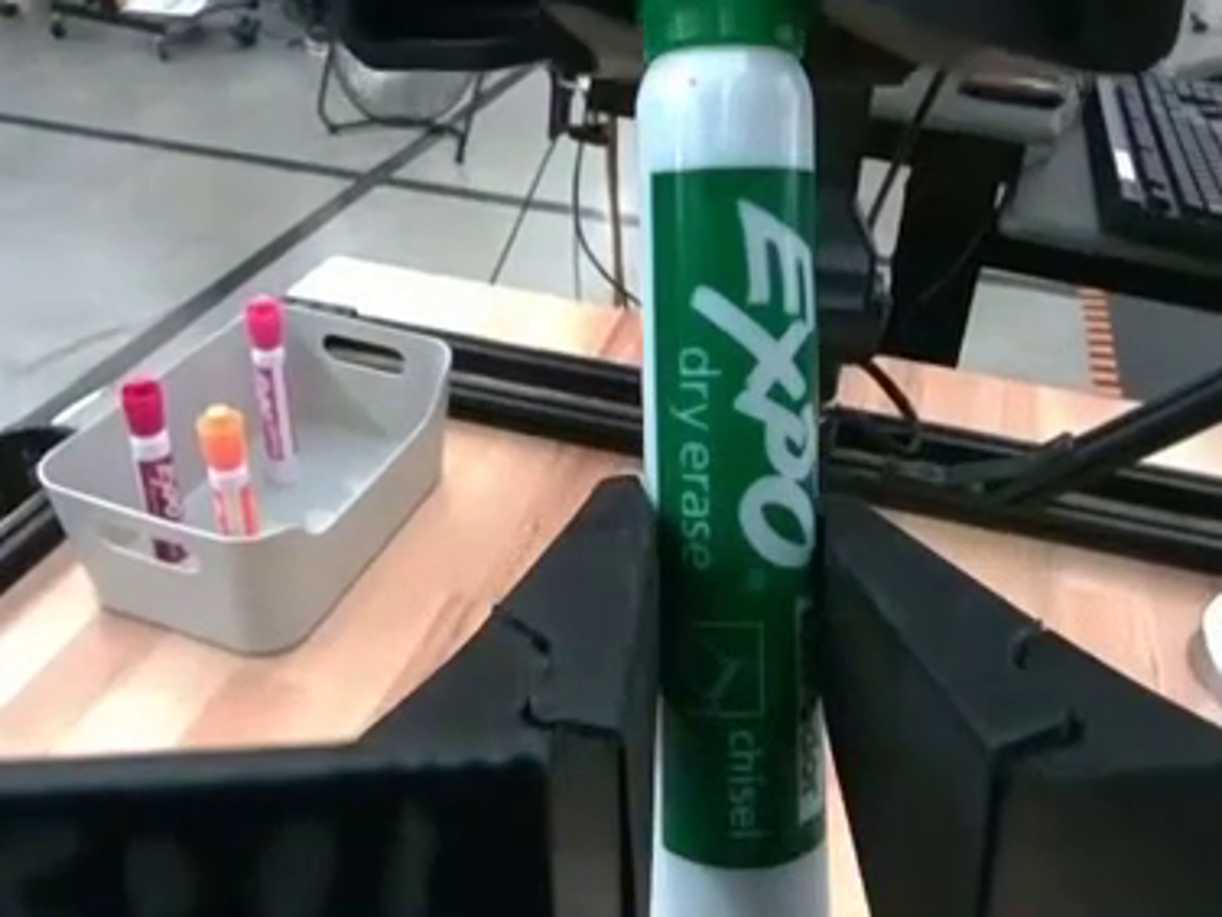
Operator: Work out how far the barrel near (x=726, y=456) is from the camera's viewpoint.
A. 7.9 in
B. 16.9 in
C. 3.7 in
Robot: C
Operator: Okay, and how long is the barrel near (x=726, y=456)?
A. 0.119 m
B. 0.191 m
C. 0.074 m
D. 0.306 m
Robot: C
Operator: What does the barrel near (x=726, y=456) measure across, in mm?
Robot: 15 mm.
